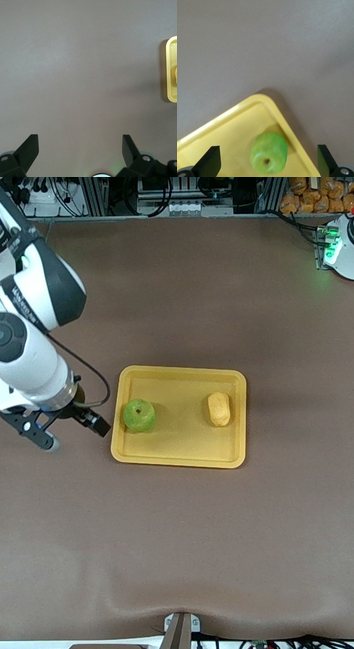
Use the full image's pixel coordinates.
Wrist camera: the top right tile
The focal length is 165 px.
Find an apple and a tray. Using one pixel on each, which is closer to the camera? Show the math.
Apple: pixel (268, 153), depth ≈ 31.2 cm
Tray: pixel (224, 143), depth ≈ 37.9 cm
Compare the depths: 31.2 < 37.9
Answer: apple
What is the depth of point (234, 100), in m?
0.367
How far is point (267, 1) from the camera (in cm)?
32.3
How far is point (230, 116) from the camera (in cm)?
34.1
